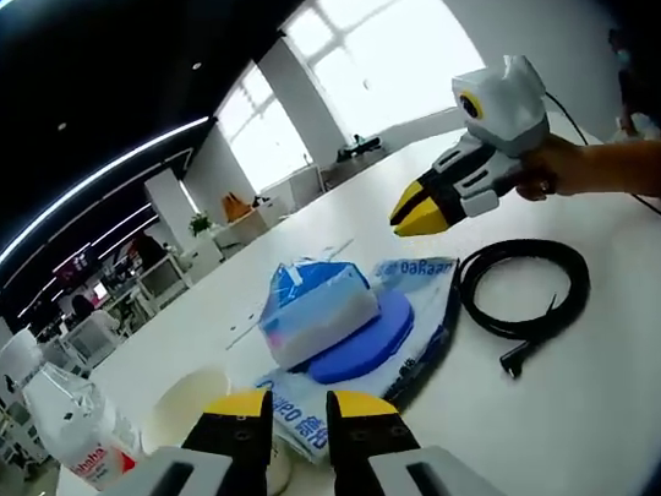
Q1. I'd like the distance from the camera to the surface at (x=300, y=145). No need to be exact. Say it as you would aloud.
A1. Three hundred forty-one centimetres.

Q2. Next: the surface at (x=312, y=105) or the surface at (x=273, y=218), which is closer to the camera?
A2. The surface at (x=312, y=105).

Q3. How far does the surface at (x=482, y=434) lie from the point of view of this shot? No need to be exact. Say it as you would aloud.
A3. Ten centimetres.

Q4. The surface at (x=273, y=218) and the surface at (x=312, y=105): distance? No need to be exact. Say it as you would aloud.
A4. One hundred sixty-four centimetres.

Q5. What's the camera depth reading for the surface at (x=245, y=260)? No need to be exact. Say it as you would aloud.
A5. Seventy-nine centimetres.

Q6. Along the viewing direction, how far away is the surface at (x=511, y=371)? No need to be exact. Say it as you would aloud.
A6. Twelve centimetres.

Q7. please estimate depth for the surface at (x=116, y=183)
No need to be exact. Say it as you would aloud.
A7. Three hundred seventy-two centimetres.

